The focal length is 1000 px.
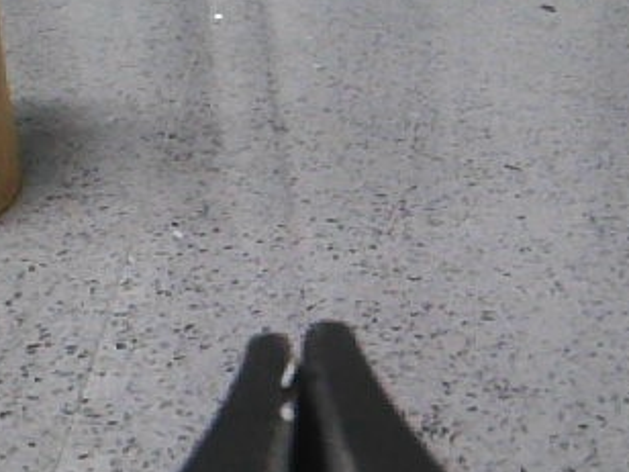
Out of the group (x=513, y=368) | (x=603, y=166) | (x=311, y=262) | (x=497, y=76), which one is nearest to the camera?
(x=513, y=368)

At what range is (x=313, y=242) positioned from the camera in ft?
1.001

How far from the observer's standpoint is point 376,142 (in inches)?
14.30

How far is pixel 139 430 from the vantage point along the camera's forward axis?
0.237 meters

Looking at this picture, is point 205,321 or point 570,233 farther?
point 570,233

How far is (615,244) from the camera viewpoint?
305mm

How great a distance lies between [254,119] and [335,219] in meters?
0.081

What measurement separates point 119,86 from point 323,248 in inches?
5.85

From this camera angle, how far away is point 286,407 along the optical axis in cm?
9.5

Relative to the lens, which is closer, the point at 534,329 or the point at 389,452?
the point at 389,452

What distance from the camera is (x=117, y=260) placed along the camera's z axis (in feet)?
0.970

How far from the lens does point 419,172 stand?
343mm

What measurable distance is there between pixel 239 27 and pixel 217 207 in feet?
0.559

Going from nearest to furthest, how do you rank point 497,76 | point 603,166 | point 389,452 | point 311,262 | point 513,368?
point 389,452
point 513,368
point 311,262
point 603,166
point 497,76

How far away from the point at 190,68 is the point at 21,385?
207 mm

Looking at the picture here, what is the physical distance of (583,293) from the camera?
0.283 metres

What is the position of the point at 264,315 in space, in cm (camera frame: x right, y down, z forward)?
(-1.4, 2.1, 27.4)

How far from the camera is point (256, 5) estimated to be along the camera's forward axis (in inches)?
19.57

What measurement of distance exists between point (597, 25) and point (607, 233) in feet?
0.630

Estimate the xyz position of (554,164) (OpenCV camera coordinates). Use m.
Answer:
(0.083, -0.025, 0.349)

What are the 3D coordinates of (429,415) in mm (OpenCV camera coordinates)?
(27, 41, 241)

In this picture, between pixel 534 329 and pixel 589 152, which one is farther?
pixel 589 152

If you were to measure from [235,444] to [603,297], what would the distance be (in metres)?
0.211
